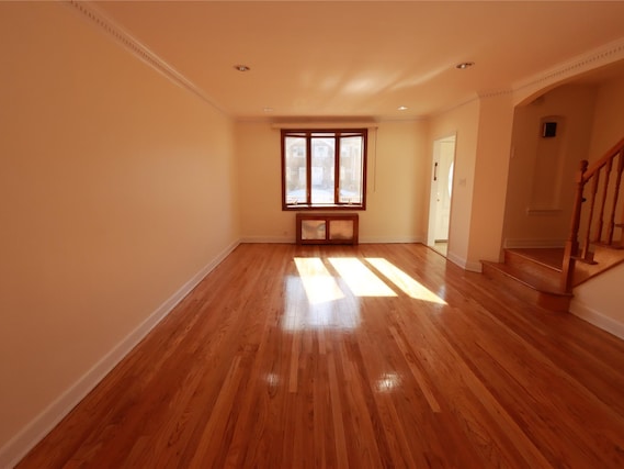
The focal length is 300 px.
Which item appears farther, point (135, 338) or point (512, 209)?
point (512, 209)

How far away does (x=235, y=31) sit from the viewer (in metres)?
2.36

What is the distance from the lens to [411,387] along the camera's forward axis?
205cm

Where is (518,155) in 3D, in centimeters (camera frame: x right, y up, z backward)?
(292, 112, -436)

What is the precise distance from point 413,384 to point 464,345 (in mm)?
773

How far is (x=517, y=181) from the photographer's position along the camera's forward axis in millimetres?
4446

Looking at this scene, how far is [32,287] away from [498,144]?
4.98 metres

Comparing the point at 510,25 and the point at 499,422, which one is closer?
the point at 499,422

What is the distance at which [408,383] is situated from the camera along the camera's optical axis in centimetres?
208

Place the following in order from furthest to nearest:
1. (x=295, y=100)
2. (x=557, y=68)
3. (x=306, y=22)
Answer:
(x=295, y=100) > (x=557, y=68) > (x=306, y=22)

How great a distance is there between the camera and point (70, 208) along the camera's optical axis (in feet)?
5.97

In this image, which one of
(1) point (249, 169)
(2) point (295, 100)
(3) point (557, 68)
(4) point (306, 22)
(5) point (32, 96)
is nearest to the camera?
(5) point (32, 96)

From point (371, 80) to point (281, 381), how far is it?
3.33m

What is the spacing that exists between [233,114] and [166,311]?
386cm

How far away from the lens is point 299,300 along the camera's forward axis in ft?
11.4

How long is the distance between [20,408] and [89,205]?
116 cm

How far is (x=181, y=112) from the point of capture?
136 inches

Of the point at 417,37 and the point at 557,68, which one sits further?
the point at 557,68

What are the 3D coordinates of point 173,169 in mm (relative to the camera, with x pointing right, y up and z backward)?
(-1480, 692, -3242)

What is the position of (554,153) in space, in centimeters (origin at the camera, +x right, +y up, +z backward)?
(350, 117, -446)

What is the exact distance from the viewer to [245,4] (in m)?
2.01

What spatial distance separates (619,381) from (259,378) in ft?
8.16

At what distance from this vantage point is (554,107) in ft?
14.0
